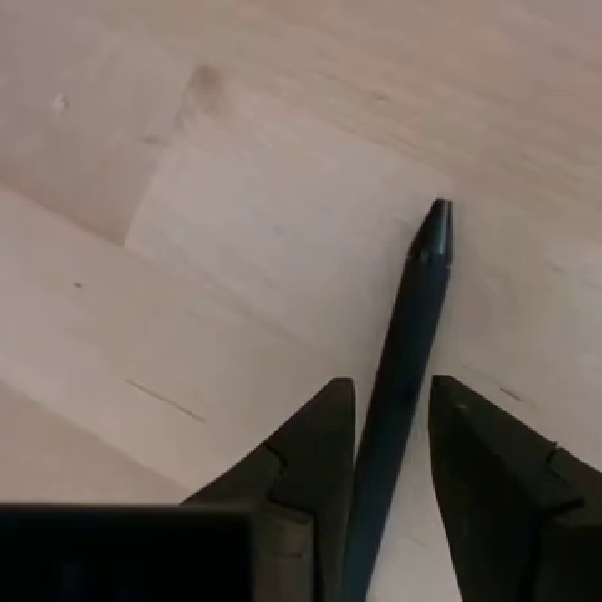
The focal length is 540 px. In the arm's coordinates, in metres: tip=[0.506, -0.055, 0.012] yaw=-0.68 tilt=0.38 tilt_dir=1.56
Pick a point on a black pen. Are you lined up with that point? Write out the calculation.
Black pen: pixel (415, 301)
Spot straight below the gripper: (401, 390)
Gap right in the picture ~ 0.003 m
Gap up in the picture ~ 0.019 m
Picture right, in the arm's axes = (cos(yaw), sin(yaw)) = (cos(-0.68), sin(-0.68)) = (0.778, -0.629)
Picture up, in the arm's axes = (-sin(yaw), cos(yaw)) = (0.629, 0.778)
Move = gap right * picture right + gap up * picture up = 0.003 * (0.778, -0.629) + 0.019 * (0.629, 0.778) = (0.014, 0.013) m
Goal = tip + move = (0.506, -0.055) + (0.014, 0.013) = (0.520, -0.042) m
Distance to move = sqrt(0.014**2 + 0.013**2) = 0.019 m
Lined up (within 0.02 m)? 0.019 < 0.02, so yes
